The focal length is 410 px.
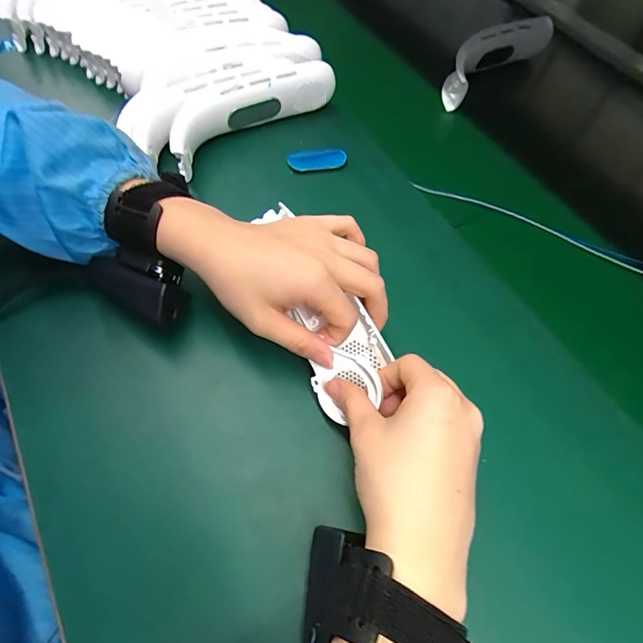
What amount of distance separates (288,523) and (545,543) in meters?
0.17

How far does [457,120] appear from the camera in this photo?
51.1 cm

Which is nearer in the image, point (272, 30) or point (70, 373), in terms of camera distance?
point (70, 373)

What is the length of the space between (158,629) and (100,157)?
0.29 meters

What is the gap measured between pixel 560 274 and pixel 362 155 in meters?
0.23

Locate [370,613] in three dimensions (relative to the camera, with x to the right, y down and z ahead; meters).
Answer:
(0.020, 0.118, 0.166)

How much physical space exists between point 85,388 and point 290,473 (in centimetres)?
16.6

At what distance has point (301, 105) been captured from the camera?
1.457 feet

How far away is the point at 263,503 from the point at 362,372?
0.356ft

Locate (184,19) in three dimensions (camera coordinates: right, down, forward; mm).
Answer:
(-155, -343, 466)

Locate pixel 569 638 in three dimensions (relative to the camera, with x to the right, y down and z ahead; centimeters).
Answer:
(14.6, 18.7, 24.2)

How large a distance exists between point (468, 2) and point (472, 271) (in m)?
0.74

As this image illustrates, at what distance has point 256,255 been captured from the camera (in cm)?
26.1

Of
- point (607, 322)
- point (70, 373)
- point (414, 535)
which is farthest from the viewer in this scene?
point (607, 322)

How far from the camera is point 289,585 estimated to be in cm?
24.7

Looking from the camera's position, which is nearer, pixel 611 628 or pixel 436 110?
pixel 611 628

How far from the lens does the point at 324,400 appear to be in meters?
0.28

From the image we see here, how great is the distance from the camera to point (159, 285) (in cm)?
28.4

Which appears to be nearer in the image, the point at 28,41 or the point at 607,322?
the point at 607,322

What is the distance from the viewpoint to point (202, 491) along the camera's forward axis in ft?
0.91

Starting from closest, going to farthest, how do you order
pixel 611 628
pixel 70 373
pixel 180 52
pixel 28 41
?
1. pixel 611 628
2. pixel 70 373
3. pixel 180 52
4. pixel 28 41

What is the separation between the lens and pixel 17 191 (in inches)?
10.50

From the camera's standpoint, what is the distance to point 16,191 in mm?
266
